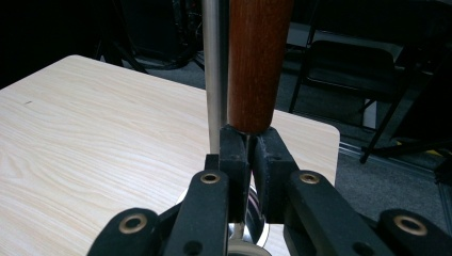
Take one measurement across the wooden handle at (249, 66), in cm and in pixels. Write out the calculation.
Real size ≈ 1.8 cm
Opposite edges: (228, 66), (280, 67)
Apparent size = √((280 - 228)² + (67 - 66)²) = 52 px
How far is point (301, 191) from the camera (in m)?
0.07
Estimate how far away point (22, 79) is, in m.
0.61
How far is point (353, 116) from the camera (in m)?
1.45
